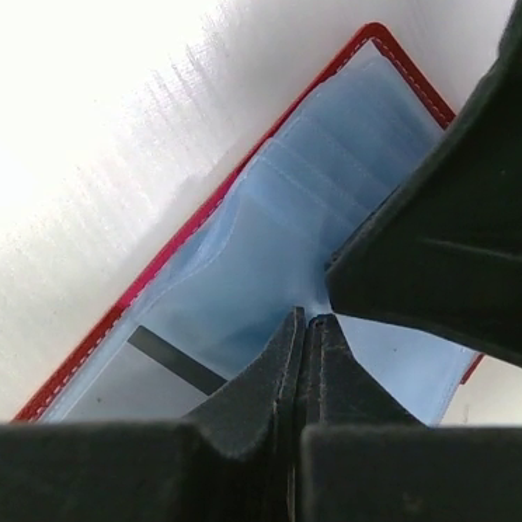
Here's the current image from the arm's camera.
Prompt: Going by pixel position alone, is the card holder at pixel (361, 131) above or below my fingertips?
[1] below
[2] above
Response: [2]

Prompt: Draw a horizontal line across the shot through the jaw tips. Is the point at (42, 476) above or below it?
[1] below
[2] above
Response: [1]

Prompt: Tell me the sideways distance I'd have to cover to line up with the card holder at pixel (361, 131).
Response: Right: 0.012m.

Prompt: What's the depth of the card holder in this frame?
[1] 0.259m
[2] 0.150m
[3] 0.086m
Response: [2]

